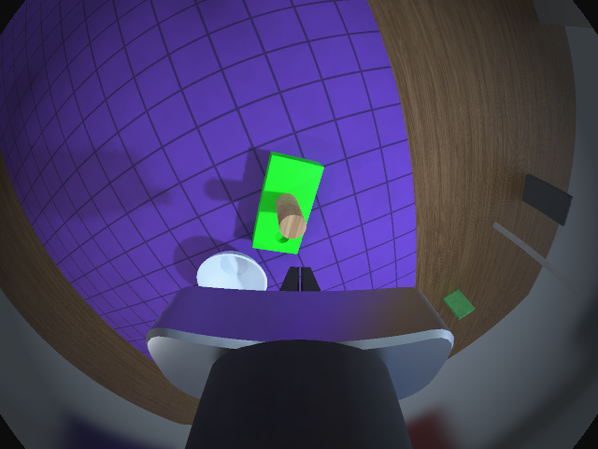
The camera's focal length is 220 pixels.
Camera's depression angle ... 61 degrees
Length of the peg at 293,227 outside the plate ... 6 centimeters
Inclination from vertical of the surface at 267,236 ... 90 degrees
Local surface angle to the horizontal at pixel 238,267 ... 0 degrees
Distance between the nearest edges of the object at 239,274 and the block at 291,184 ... 1 centimeter
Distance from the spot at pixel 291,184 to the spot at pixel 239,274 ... 16 centimeters
